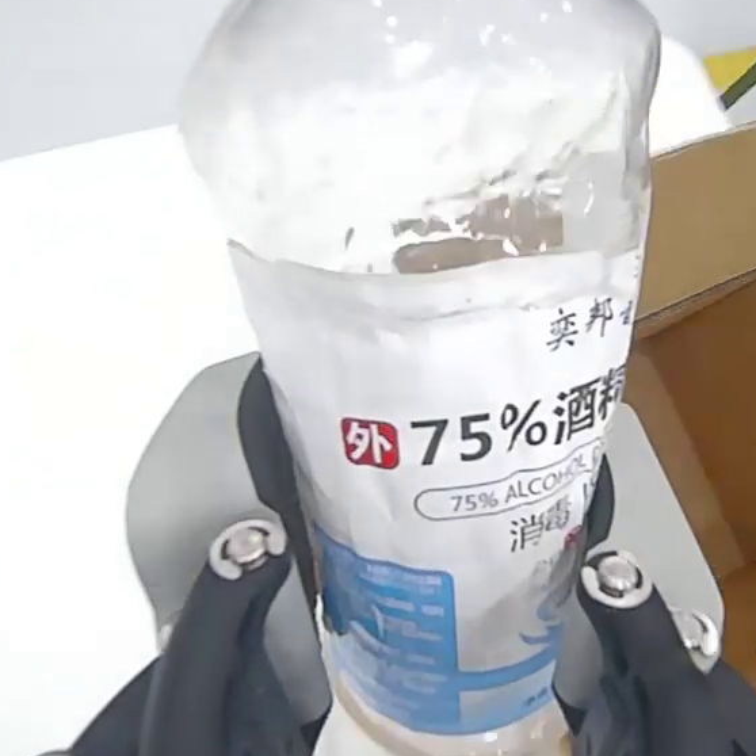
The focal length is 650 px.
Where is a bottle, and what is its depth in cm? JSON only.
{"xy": [413, 117], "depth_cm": 6.6}
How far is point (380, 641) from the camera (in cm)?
11.3
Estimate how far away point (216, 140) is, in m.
0.073
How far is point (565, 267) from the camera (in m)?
0.075
